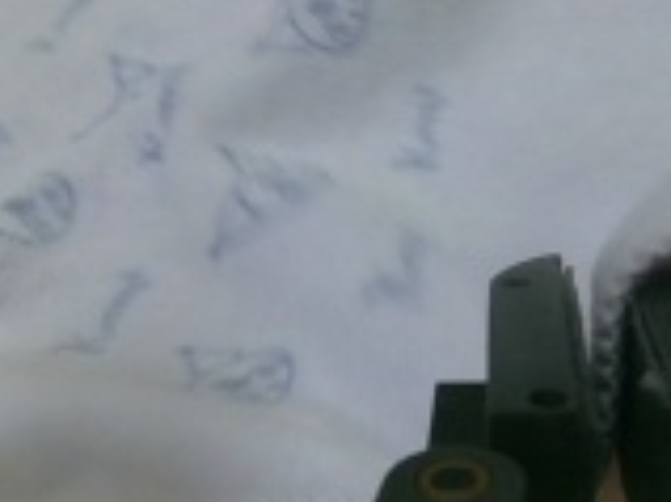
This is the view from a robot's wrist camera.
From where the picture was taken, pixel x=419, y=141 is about 21 centimetres away.
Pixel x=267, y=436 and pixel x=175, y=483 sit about 2 centimetres from each other.
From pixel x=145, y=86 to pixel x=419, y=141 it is 7 centimetres.
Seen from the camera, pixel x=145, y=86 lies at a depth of 24 centimetres.
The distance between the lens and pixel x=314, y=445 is 17 centimetres.
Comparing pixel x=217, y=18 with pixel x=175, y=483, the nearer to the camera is pixel x=175, y=483.
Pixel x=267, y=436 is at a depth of 18 centimetres.
